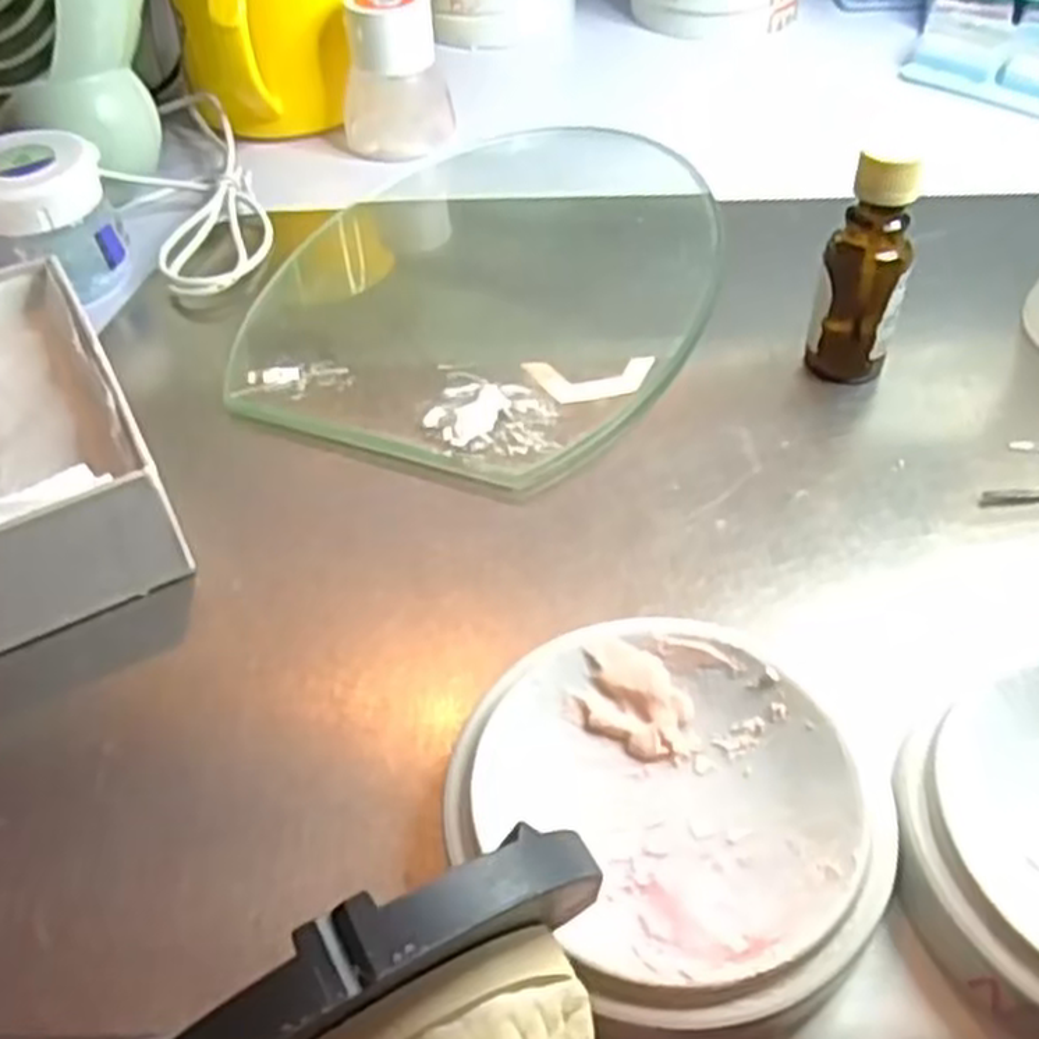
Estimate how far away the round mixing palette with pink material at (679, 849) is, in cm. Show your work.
Endpoints: (443, 826), (898, 826)
Actual size ≈ 9.8 cm
Size in pixels = 898 − 443 = 455 px
Focal length ≈ 1010 px
Depth = focal length × actual size ÷ size in pixels = 1010 × 9.8 ÷ 455 = 21.8 cm
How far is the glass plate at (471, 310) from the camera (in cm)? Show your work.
Endpoints: (244, 316), (710, 316)
Actual size ≈ 18.0 cm
Size in pixels = 710 − 244 = 466 px
Depth = focal length × actual size ÷ size in pixels = 1010 × 18.0 ÷ 466 = 39.0 cm
